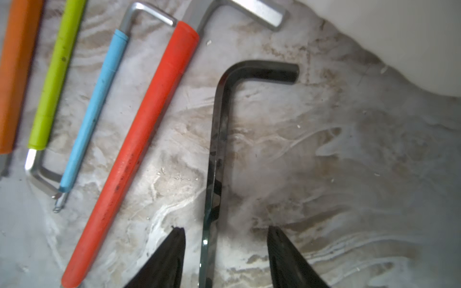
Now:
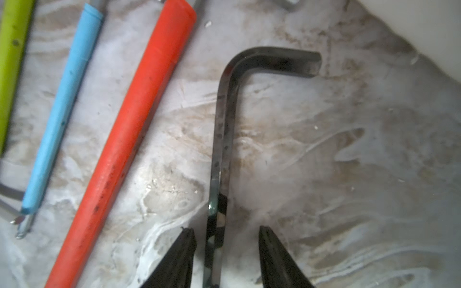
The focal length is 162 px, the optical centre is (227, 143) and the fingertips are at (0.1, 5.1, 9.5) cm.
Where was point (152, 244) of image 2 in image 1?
[159, 223]
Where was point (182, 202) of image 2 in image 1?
[185, 188]
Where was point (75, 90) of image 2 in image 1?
[105, 94]
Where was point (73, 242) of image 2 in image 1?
[96, 218]
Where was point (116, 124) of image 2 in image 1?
[134, 121]
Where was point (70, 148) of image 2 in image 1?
[98, 140]
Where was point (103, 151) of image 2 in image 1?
[124, 142]
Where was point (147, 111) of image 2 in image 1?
[159, 111]
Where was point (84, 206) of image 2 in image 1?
[106, 188]
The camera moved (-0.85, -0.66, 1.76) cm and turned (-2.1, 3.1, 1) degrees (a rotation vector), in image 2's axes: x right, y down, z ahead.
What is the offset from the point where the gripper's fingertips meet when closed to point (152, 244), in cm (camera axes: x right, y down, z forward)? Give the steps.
Same point in image 1: (159, 223)
Lens distortion: small
With the camera's turn undone = (159, 223) rotated by (2.1, -3.1, -1) degrees = (151, 219)
Parallax in y = 219 − 244 = -25 px
Pixels from centre = 219 − 143 = 76 px
Depth = (focal length × move down − pixels from centre × move ahead) ÷ parallax = (162 × (-0.66) − 76 × 1.76) ÷ (-25) = (-106.92 − 133.76) ÷ (-25) = -240.68 ÷ (-25) = 9.6 cm
Right of the camera ≈ -4.4 cm
Down from the camera ≈ 5.6 cm
From the fingertips = (right, down, depth) − fingertips = (-4.4, 5.6, 9.6) − (0.1, 5.1, 9.5) = (-4.5, 0.5, 0.1) cm
Would closing now pinch that exact spot? maybe
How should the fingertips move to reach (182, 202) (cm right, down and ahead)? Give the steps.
Same point in image 1: (185, 188)
Lens distortion: small
With the camera's turn undone = (185, 188) rotated by (2.1, -3.1, -1) degrees = (177, 183)
Parallax in y = 183 − 202 = -19 px
Pixels from centre = 183 − 143 = 40 px
Depth = (focal length × move down − pixels from centre × move ahead) ÷ parallax = (162 × (-0.66) − 40 × 1.76) ÷ (-19) = (-106.92 − 70.4) ÷ (-19) = -177.32 ÷ (-19) = 9.3 cm
Right of the camera ≈ -2.6 cm
Down from the camera ≈ 3.2 cm
From the fingertips = (right, down, depth) − fingertips = (-2.6, 3.2, 9.3) − (0.1, 5.1, 9.5) = (-2.7, -1.9, -0.2) cm
Would closing now pinch that exact spot? maybe
